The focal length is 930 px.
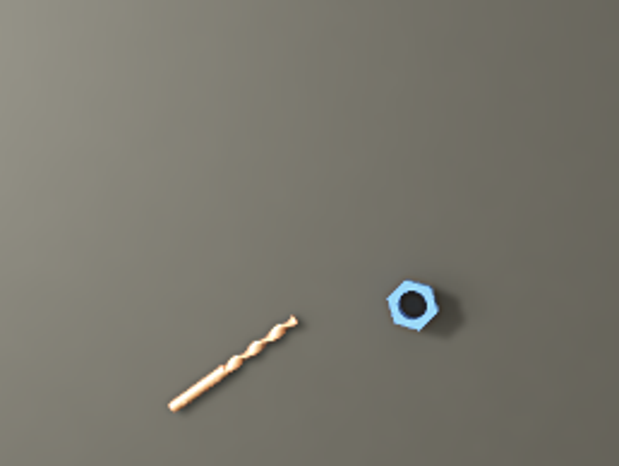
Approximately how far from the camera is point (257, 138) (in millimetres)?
370

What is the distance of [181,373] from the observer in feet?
1.24

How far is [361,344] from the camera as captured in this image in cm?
36.3

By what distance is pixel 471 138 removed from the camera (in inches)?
13.91

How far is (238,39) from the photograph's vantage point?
371mm

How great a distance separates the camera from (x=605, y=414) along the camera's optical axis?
0.35 m

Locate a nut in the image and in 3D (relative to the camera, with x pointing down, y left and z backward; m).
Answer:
(401, 315), at (0.030, -0.033, -0.351)
